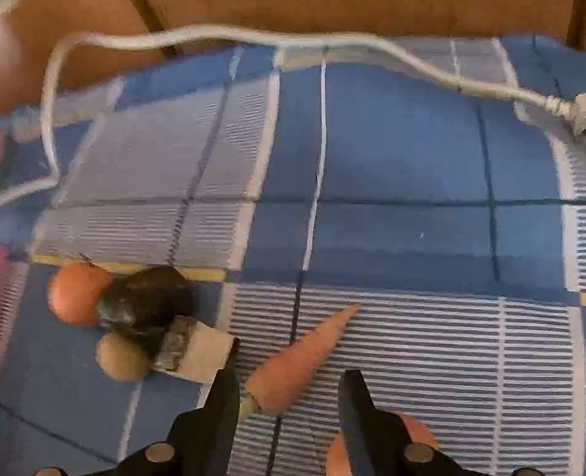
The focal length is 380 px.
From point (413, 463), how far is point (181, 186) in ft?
0.684

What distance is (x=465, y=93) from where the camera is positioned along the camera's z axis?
0.697 feet

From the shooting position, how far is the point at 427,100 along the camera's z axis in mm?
195

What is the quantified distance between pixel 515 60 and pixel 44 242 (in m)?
0.383

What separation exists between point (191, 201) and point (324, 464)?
164mm

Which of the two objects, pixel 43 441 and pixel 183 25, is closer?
pixel 43 441

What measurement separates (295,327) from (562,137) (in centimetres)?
17.8

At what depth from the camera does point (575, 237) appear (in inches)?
5.80

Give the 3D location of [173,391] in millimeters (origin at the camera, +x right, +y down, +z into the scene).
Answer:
(-58, 73, 166)

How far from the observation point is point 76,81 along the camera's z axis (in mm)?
368

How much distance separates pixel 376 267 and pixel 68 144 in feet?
0.971

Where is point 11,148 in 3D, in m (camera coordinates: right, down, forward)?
(-0.327, -0.115, 0.348)

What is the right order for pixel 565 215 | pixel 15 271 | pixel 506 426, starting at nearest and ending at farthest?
pixel 506 426, pixel 565 215, pixel 15 271

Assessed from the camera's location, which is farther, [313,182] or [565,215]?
[313,182]

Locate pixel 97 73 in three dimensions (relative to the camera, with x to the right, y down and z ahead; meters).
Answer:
(-0.217, -0.192, 0.359)

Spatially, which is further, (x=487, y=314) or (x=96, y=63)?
(x=96, y=63)

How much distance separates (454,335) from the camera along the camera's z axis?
0.150 metres

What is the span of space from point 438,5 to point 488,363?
27.5 centimetres

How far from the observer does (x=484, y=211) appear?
0.570ft

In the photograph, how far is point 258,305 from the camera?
0.180 meters

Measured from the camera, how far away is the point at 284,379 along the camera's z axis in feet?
0.475

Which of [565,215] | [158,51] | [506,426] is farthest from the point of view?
[158,51]

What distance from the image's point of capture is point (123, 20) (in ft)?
1.003
